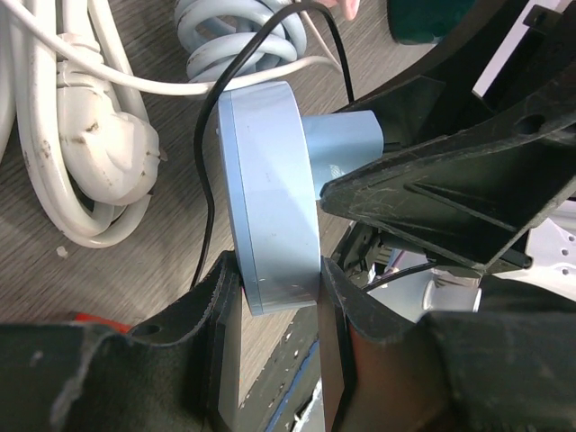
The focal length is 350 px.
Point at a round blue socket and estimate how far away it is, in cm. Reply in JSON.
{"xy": [263, 141], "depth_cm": 11.4}
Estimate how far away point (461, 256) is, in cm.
15.6
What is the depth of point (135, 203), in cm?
15.1
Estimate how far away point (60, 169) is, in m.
0.111
